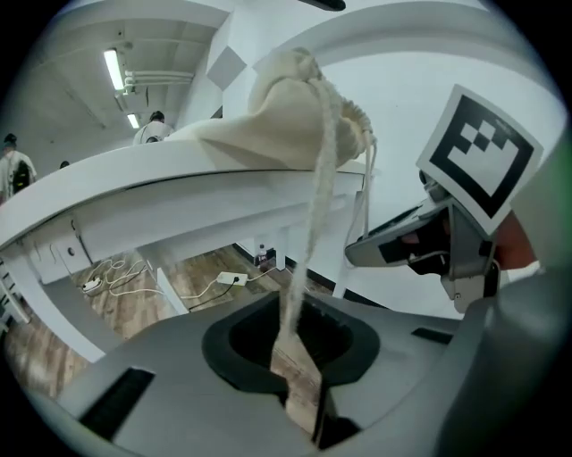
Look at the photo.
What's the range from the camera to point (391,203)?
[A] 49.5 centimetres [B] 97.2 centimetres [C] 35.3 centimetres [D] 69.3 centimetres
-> [A] 49.5 centimetres
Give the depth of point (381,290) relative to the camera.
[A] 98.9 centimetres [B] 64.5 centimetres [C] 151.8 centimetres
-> [B] 64.5 centimetres
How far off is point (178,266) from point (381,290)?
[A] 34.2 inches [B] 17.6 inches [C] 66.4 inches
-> [C] 66.4 inches
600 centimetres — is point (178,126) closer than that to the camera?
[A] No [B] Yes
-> [B] Yes
